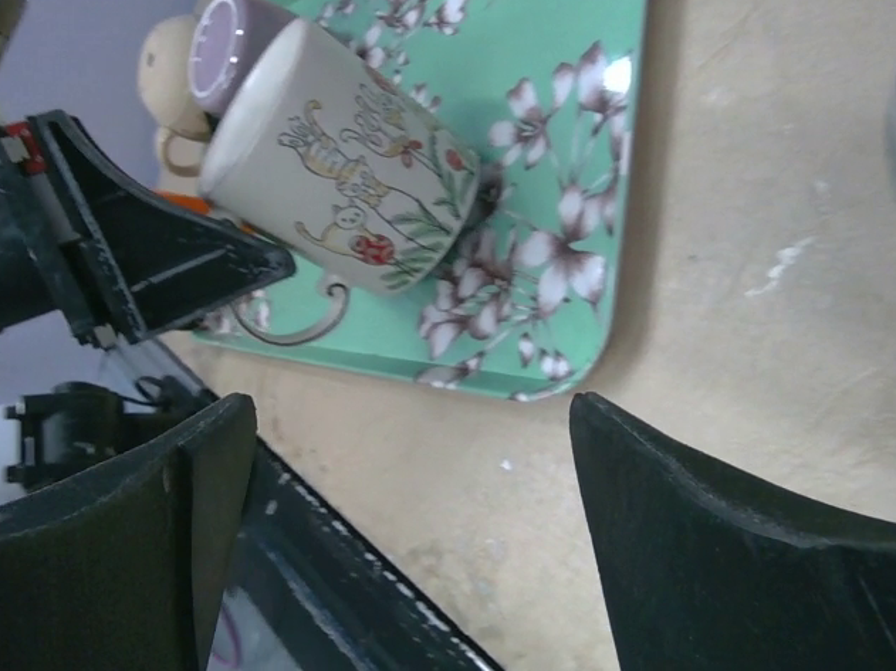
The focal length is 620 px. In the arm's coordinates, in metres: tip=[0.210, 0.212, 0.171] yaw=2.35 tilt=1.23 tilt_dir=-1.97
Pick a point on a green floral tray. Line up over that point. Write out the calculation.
Green floral tray: pixel (514, 60)
Spot straight below the gripper: (694, 419)
Error right in the image ≈ -0.078 m
Error up in the image ≈ 0.198 m
Image right, in the arm's axes = (cos(yaw), sin(yaw)) = (cos(2.35), sin(2.35)) = (-0.703, 0.711)
Image up, in the arm's axes = (-sin(yaw), cos(yaw)) = (-0.711, -0.703)
Move = error right × image right + error up × image up = -0.078 × (-0.703, 0.711) + 0.198 × (-0.711, -0.703) = (-0.086, -0.195) m
New position = tip + move = (0.210, 0.212) + (-0.086, -0.195) = (0.124, 0.017) m
Distance to move = √((-0.086)² + (-0.195)²) = 0.213 m
Lined up to begin with (within 0.02 m)? 0.213 ≥ 0.02, so no
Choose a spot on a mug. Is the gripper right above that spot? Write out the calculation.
Mug: pixel (338, 168)
Spot straight below the gripper: (694, 419)
Error right in the image ≈ -0.117 m
Error up in the image ≈ 0.120 m
Image right, in the arm's axes = (cos(yaw), sin(yaw)) = (cos(2.35), sin(2.35)) = (-0.703, 0.711)
Image up, in the arm's axes = (-sin(yaw), cos(yaw)) = (-0.711, -0.703)
Move = error right × image right + error up × image up = -0.117 × (-0.703, 0.711) + 0.120 × (-0.711, -0.703) = (-0.003, -0.168) m
New position = tip + move = (0.210, 0.212) + (-0.003, -0.168) = (0.207, 0.044) m
Distance to move = √((-0.003)² + (-0.168)²) = 0.168 m
Lined up (within 0.02 m)? 0.168 ≥ 0.02, so no
